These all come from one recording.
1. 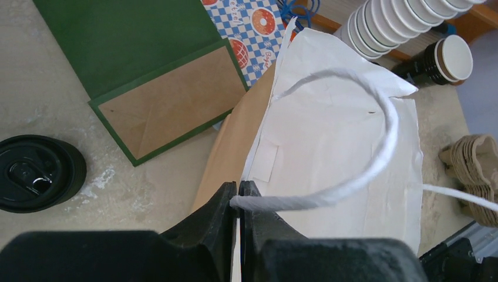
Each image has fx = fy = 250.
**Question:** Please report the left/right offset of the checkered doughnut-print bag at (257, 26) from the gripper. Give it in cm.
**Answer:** Just about 1.7 centimetres to the right.

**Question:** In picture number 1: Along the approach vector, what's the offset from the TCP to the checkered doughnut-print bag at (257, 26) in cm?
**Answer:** About 35.4 centimetres.

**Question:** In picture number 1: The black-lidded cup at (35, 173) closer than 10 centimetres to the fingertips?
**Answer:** no

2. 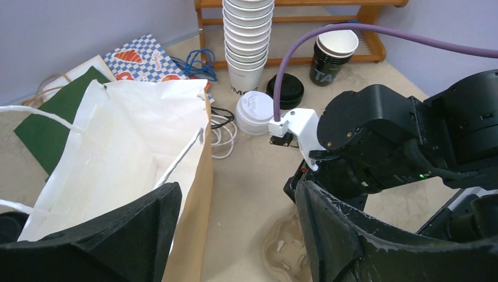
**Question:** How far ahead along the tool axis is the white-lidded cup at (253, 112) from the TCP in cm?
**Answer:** About 32.9 centimetres along the axis.

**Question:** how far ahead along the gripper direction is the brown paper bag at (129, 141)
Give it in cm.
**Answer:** Around 15.5 centimetres forward.

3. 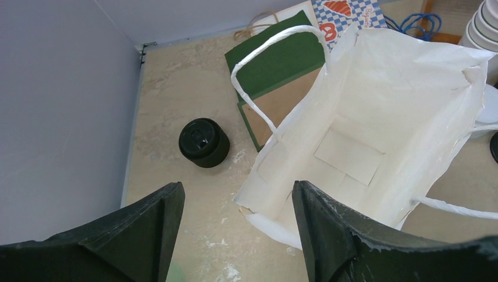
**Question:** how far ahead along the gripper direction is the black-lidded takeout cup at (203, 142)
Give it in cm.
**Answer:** Around 23.7 centimetres forward.

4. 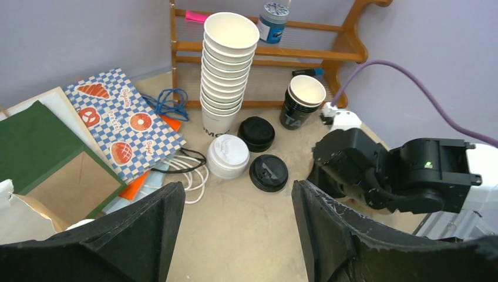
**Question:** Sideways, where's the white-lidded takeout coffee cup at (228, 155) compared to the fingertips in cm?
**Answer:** About 4.4 centimetres to the left, I think.

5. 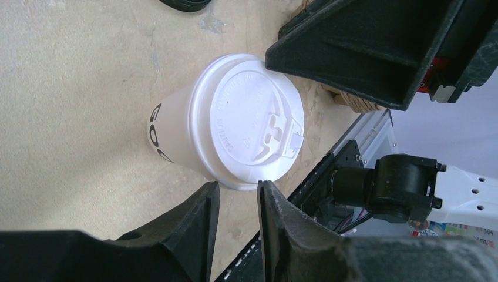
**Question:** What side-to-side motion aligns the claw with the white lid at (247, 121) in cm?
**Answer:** Just about 0.4 centimetres to the right.

